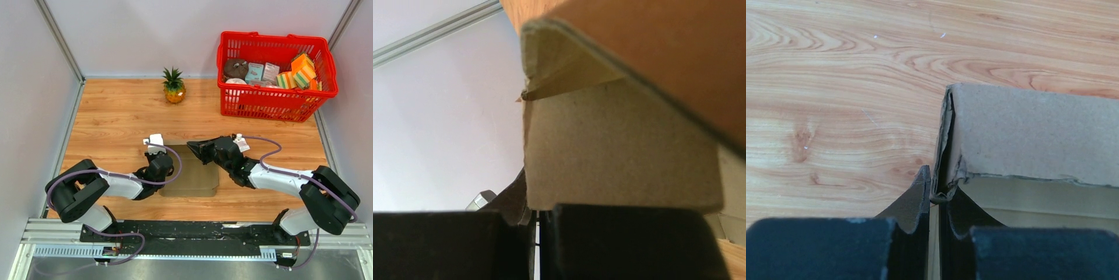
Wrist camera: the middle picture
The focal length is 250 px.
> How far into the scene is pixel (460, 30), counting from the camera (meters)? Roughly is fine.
Roughly 0.73 m
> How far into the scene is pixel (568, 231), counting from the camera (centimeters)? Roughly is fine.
Roughly 3 cm
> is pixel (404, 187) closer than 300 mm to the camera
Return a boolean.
False
